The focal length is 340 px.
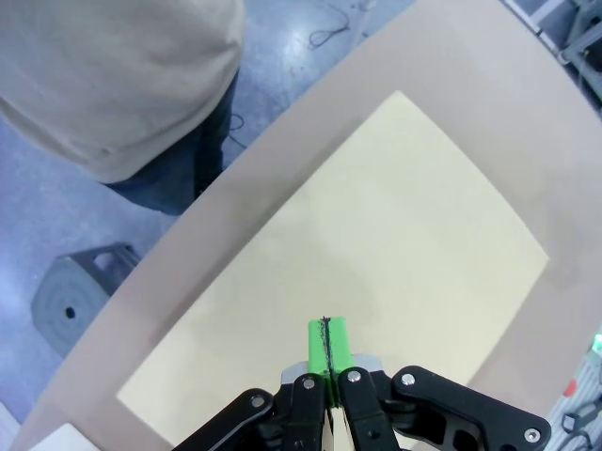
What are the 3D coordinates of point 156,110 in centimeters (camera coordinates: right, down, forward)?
(-16.7, -14.0, 35.5)

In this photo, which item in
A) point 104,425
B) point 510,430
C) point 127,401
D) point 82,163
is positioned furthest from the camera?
point 82,163

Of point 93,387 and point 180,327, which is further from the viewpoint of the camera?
point 93,387

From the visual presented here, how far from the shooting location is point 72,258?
31.07 inches

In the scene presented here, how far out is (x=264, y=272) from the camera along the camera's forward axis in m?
0.235

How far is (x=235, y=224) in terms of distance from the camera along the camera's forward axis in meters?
0.354

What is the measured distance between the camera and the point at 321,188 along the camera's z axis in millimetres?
244

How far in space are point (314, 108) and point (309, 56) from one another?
3.663 ft

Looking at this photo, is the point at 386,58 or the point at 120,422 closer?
the point at 120,422

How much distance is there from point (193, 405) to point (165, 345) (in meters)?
0.050

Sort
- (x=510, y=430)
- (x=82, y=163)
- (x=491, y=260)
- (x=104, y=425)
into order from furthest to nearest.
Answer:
1. (x=82, y=163)
2. (x=104, y=425)
3. (x=491, y=260)
4. (x=510, y=430)

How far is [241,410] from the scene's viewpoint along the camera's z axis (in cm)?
9.4

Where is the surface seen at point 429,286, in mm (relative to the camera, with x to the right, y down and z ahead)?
(99, 43, 249)

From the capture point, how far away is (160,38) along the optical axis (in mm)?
275

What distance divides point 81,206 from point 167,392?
1.321m

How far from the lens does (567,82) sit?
0.433 m

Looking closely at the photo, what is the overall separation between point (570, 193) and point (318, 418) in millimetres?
540

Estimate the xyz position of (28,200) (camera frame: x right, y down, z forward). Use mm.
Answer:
(-1239, -138, 1200)

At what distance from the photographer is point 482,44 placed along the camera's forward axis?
410mm

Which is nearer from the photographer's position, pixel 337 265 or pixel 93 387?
pixel 337 265

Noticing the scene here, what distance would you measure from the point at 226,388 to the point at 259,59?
1353 millimetres

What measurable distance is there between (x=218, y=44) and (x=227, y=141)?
0.923 meters

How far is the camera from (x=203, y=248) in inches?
13.70
